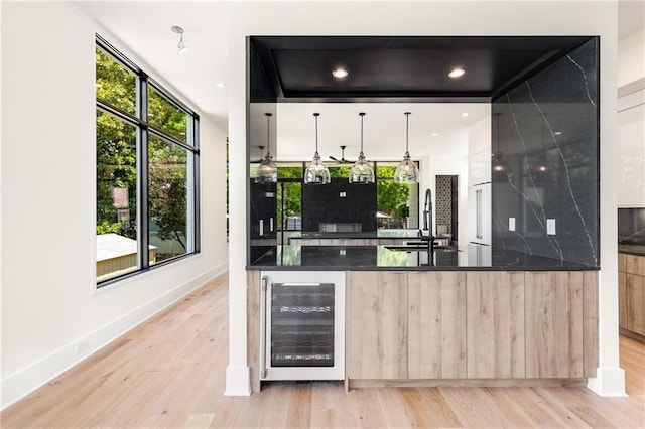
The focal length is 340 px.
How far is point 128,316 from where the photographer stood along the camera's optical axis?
346 cm

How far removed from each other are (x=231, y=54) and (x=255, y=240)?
1275mm

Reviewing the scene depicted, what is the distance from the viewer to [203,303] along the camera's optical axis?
14.7ft

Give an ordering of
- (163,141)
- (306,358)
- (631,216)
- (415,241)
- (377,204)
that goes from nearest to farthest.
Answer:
1. (306,358)
2. (631,216)
3. (163,141)
4. (415,241)
5. (377,204)

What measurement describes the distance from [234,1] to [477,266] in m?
2.38

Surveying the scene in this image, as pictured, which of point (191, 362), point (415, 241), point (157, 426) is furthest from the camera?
point (415, 241)

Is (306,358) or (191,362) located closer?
(306,358)

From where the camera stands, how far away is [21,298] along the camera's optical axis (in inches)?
87.4

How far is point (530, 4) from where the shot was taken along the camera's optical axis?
2.20 m

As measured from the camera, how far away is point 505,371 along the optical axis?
2.23 metres

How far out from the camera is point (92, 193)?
2928 millimetres

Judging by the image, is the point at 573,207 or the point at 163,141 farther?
the point at 163,141

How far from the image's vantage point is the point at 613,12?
223cm

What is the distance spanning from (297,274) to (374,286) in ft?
1.71

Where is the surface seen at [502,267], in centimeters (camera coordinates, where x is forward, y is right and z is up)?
(223, 120, -35)

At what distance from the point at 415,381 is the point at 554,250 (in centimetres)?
145

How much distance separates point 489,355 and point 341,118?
149 inches

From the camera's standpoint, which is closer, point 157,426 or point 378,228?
point 157,426

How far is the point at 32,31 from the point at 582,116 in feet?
12.6

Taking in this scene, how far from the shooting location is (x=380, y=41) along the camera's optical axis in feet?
7.55

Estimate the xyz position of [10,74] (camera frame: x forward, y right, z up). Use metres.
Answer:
(2.13, -1.98, 0.89)

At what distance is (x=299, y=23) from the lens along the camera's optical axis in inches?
87.7

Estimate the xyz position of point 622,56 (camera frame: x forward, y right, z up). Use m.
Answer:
(3.09, 2.77, 1.46)
